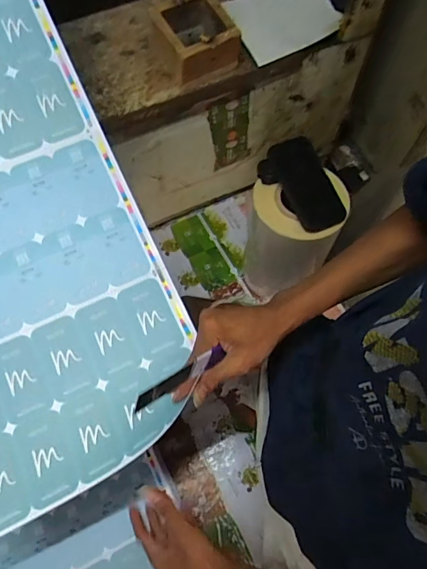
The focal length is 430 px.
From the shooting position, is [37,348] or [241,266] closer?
[37,348]

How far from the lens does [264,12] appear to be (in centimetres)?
88.3

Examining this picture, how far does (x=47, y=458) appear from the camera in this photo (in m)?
0.469

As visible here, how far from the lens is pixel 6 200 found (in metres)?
0.520

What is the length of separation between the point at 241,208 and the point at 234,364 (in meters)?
0.713

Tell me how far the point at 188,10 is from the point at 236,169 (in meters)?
0.355

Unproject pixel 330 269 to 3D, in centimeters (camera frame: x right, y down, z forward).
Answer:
(12.9, -1.6, 46.7)

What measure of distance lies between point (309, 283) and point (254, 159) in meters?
0.624

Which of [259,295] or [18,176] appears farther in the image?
[259,295]

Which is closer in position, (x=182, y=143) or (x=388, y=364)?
(x=388, y=364)

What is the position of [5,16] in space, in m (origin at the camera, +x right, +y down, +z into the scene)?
(-0.255, -0.329, 0.521)

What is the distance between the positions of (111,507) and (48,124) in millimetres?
588

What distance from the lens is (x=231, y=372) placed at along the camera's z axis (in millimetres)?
447

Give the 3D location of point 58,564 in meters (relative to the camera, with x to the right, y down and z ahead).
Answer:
(-0.242, 0.437, 0.664)

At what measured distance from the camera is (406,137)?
3.487 ft

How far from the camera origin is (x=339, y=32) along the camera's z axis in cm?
83.2

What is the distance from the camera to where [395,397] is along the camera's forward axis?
0.345m

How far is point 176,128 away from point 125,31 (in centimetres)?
20.2

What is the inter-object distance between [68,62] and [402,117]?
0.812 meters

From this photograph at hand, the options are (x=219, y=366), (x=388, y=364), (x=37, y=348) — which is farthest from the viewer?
(x=37, y=348)

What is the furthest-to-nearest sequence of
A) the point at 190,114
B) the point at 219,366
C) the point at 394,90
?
the point at 394,90, the point at 190,114, the point at 219,366

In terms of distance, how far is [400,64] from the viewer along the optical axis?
903mm

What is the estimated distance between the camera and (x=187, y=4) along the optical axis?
29.86 inches
